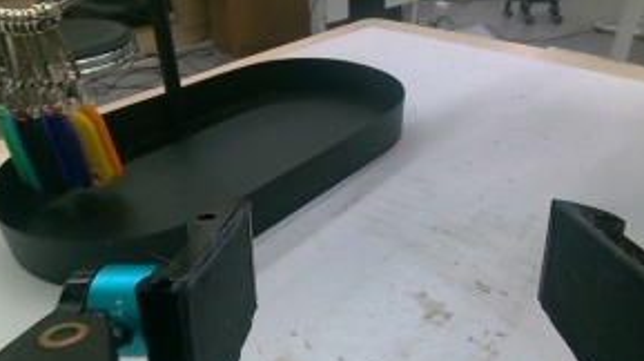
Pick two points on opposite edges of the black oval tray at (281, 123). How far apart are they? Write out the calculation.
True size: about 28.0 cm
Edge pixels: (2, 233), (402, 99)
Apparent size = sqrt((402 - 2)^2 + (233 - 99)^2) = 422 px
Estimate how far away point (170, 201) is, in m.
0.30
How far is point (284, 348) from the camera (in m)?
0.21
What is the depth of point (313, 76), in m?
0.44
